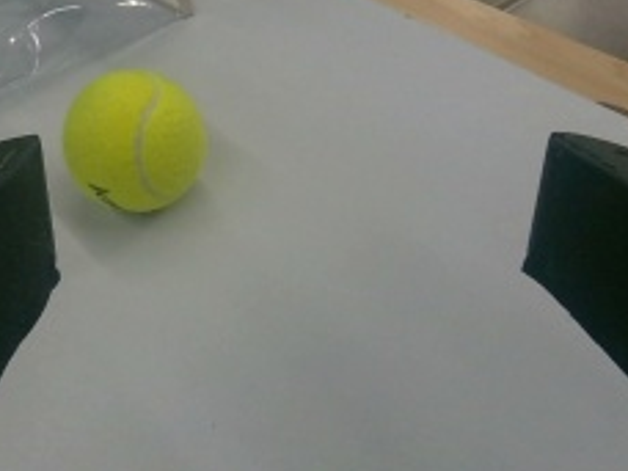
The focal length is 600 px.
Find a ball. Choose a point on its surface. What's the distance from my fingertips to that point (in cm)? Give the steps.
Where the fingertips would meet: at (297, 213), depth ≈ 11.2 cm
Ball: at (136, 141), depth ≈ 25.8 cm
Ahead = object depth − fingertip depth = 25.8 − 11.2 = 14.6 cm
Right of the fingertips ≈ -5.7 cm
Down from the fingertips ≈ -2.2 cm
Straight-line distance = √(ahead² + right² + down²) = √(14.6² + (-5.7)² + (-2.2)²) = 15.8 cm
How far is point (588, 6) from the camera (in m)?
1.855
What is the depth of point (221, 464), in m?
0.211
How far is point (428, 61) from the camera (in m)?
0.395
